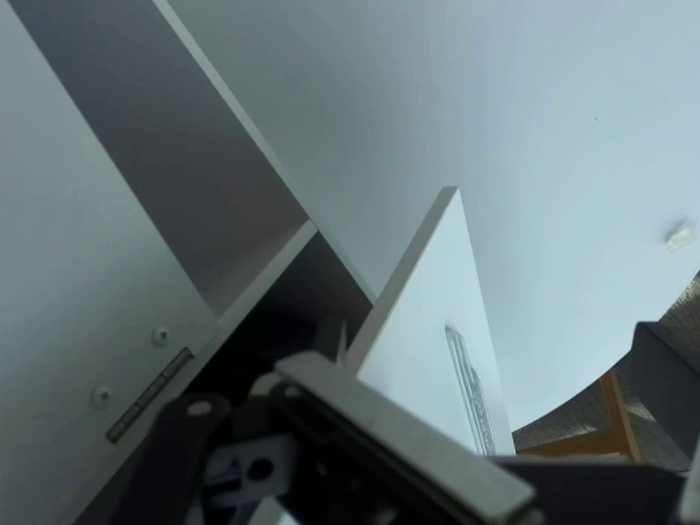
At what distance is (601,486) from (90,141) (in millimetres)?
207

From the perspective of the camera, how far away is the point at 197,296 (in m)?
0.243

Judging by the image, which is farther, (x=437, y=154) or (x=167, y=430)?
(x=437, y=154)

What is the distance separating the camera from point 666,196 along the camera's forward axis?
31.0cm

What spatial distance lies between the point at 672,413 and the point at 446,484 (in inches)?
3.59

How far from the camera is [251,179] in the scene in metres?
0.340

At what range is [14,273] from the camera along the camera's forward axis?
184 mm

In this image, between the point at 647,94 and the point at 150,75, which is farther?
the point at 150,75

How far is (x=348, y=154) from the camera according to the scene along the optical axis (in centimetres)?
37.8

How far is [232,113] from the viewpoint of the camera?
0.320 m

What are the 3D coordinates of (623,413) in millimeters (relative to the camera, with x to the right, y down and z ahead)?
(670, 369, 1264)

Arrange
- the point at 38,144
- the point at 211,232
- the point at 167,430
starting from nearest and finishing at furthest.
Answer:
the point at 167,430
the point at 38,144
the point at 211,232

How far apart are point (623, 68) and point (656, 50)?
0.017 metres

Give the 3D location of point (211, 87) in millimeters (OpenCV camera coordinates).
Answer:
(-79, -100, 315)

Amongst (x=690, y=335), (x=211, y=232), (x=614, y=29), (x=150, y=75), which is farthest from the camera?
(x=690, y=335)

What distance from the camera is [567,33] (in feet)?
0.920

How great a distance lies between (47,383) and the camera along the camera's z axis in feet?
0.611

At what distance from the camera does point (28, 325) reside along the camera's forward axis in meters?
0.185

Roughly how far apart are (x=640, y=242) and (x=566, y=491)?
0.983ft

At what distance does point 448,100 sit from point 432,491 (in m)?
0.289

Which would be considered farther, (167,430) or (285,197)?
(285,197)

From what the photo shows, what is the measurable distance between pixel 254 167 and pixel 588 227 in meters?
0.217

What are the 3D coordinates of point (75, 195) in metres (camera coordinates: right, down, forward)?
(-0.100, -0.025, 0.204)
